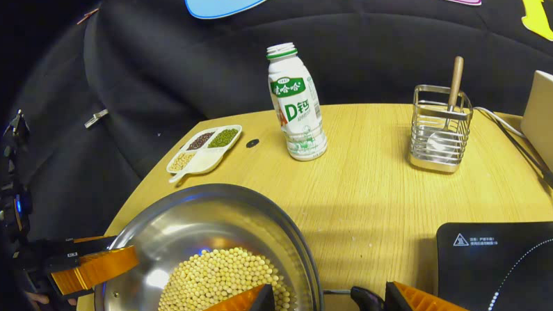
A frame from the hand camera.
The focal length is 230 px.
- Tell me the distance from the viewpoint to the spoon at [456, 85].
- Looks like 0.238 meters.
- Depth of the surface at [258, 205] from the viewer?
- That's 0.191 meters.
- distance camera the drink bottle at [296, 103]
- About 0.306 meters.
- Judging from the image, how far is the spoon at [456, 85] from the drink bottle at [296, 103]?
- Roughly 0.244 meters.
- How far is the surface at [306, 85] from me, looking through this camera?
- Roughly 0.299 meters.
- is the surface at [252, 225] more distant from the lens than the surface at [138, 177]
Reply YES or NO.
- NO.
